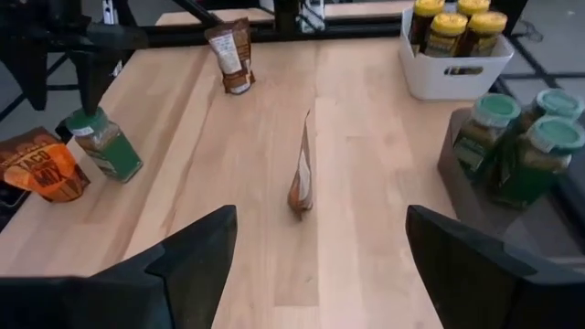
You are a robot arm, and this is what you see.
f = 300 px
Q1. Along the camera axes (x right, y down, z forward), how far is the green-lidded spice jar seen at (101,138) from the camera in each direction? Give signed values in cm.
A1. -24.5, -3.6, 37.1

Q2. Please determine the vector pointing from the gripper's fingertips to the crinkly orange-brown packet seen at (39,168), with components in cm along the camera axes (x right, y down, z forward).
A2. -32.9, -1.6, 25.7

